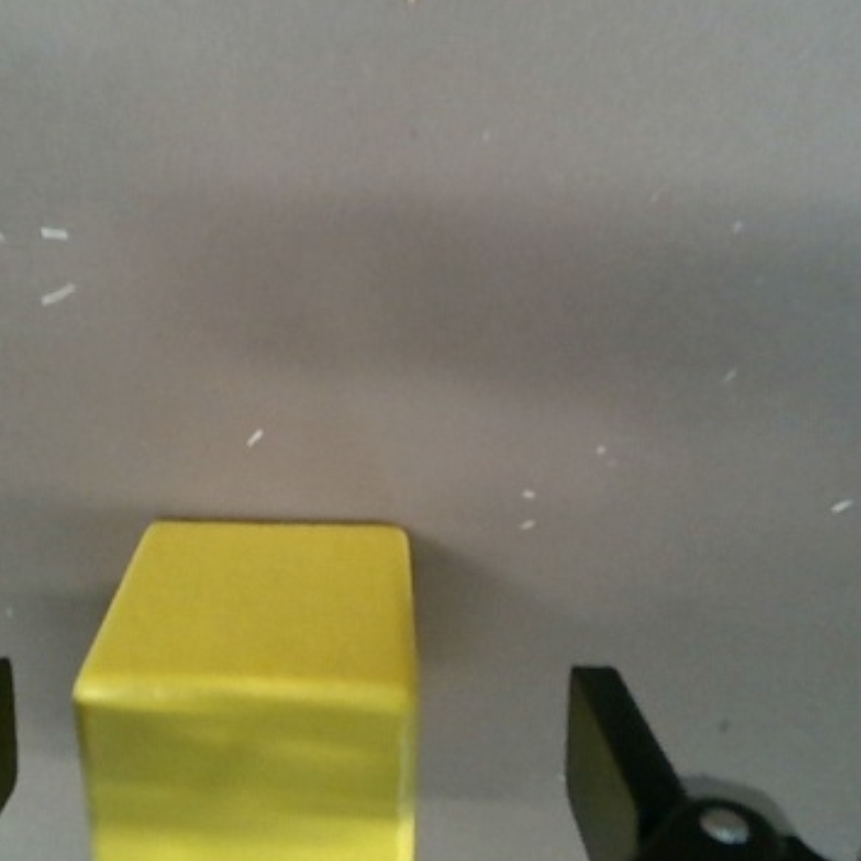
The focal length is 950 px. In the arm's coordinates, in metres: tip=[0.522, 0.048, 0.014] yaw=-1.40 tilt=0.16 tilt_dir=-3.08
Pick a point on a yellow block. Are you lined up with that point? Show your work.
Yellow block: pixel (254, 715)
Where the gripper would land: (300, 688)
Offset right in the picture ≈ -0.005 m
Offset up in the picture ≈ 0.012 m (as if seen from straight overhead; perspective puts the point's pixel below the landing spot)
Picture right, in the arm's axes = (cos(yaw), sin(yaw)) = (cos(-1.40), sin(-1.40)) = (0.170, -0.985)
Picture up, in the arm's axes = (-sin(yaw), cos(yaw)) = (0.985, 0.170)
Move = offset right * picture right + offset up * picture up = -0.005 * (0.170, -0.985) + 0.012 * (0.985, 0.170) = (0.011, 0.007) m
Target = tip + move = (0.522, 0.048) + (0.011, 0.007) = (0.533, 0.055) m
Length of the move = sqrt(0.011^2 + 0.007^2) = 0.013 m
Lined up (within 0.02 m)? 0.013 < 0.02, so yes
